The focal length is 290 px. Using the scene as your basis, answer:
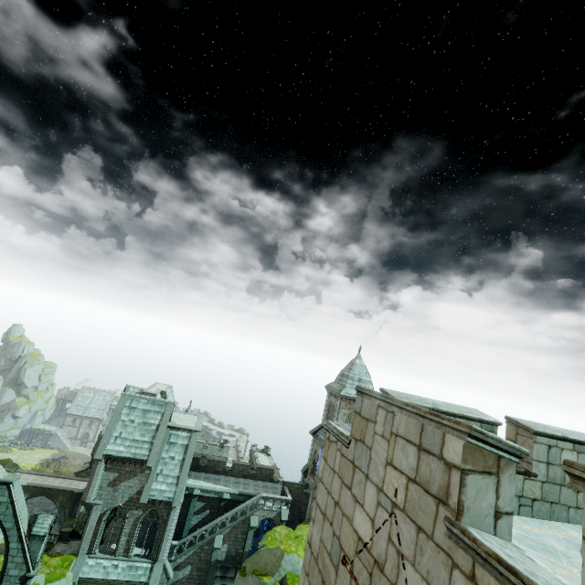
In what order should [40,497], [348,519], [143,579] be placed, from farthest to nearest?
[40,497], [143,579], [348,519]

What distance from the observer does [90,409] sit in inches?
3066

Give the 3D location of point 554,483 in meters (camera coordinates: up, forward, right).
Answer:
(-3.91, 5.98, 5.35)

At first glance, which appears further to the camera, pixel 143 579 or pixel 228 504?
pixel 228 504

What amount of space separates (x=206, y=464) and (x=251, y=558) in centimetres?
1635

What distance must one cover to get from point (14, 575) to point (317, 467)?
27.3 metres

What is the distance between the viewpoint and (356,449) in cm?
447

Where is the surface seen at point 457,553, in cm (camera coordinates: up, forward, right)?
(-225, 253, 142)

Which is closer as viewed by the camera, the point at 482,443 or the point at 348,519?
the point at 482,443

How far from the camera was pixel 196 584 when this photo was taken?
2925 cm

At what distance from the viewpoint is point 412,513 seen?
122 inches

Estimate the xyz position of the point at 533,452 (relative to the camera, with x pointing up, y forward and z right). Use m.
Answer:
(-3.26, 5.98, 4.93)

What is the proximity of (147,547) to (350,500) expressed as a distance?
39.1 metres

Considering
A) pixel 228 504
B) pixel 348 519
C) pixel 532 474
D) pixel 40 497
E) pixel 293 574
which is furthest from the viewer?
pixel 40 497

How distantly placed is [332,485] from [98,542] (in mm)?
35702

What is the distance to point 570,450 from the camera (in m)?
6.21

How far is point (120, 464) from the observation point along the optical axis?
28.7 meters

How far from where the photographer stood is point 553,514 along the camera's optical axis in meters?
5.88

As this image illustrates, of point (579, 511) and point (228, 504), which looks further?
point (228, 504)

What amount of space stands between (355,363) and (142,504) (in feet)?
90.1

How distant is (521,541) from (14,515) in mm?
32811

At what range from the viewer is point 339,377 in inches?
1559

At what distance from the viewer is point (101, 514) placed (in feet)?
91.2
